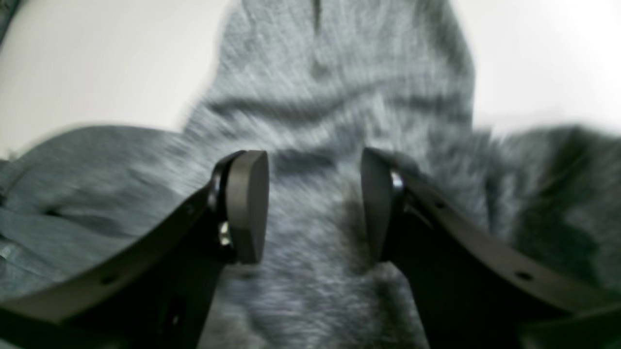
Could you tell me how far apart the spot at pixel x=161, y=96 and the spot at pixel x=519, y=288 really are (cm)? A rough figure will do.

My estimate is 24 cm.

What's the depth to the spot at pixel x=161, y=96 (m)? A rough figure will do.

The camera is 0.21 m from the spot at pixel x=161, y=96.

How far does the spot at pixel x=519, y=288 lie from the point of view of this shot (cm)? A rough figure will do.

The depth is 5 cm.

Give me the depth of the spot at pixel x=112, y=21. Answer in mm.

That's 265 mm.

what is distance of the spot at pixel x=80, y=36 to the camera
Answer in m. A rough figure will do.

Depth: 0.29 m.

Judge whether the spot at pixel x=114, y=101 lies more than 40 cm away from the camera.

no

